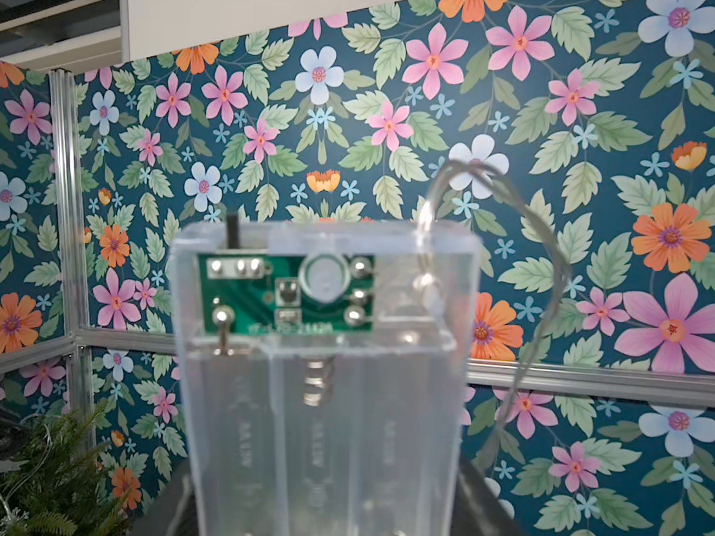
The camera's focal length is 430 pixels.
**What's the depth to the spot at pixel [23, 135] in mm? Use a full sentence.**
The distance from the camera to the spot at pixel [23, 135] is 806mm.

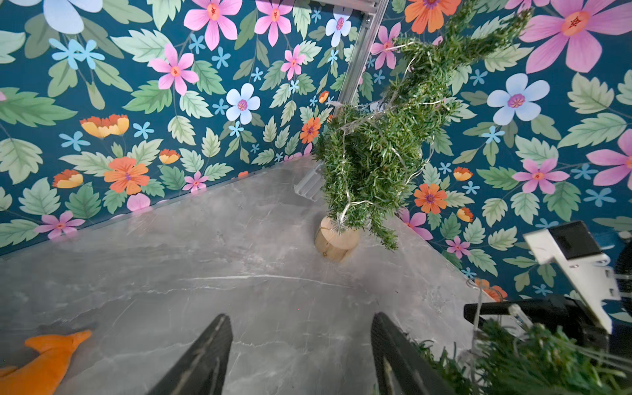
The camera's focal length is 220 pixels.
**What's the depth to the spot at pixel [222, 346] in mm? Use a full sentence.**
The distance from the camera to the spot at pixel [222, 346] is 73mm.

